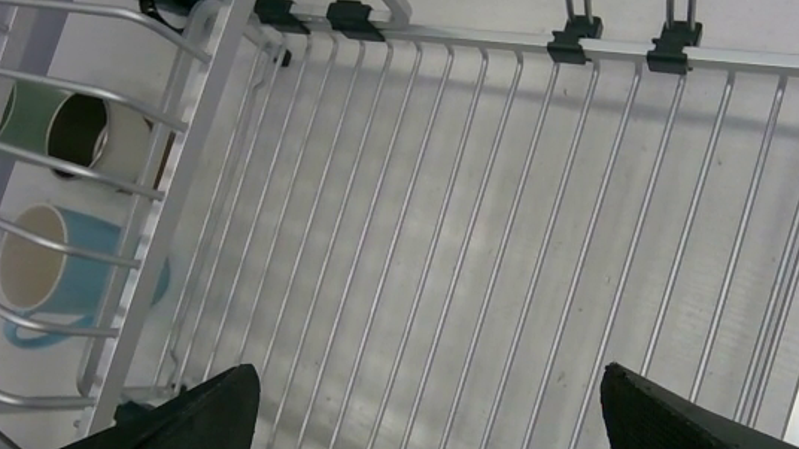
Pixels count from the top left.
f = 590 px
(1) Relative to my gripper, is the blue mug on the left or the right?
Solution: left
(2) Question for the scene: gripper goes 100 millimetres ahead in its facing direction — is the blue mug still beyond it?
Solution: yes
